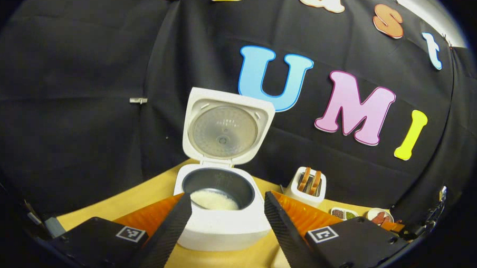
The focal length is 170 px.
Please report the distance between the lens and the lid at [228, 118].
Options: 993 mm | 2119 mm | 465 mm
465 mm
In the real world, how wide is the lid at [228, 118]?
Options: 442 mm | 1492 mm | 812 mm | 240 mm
240 mm
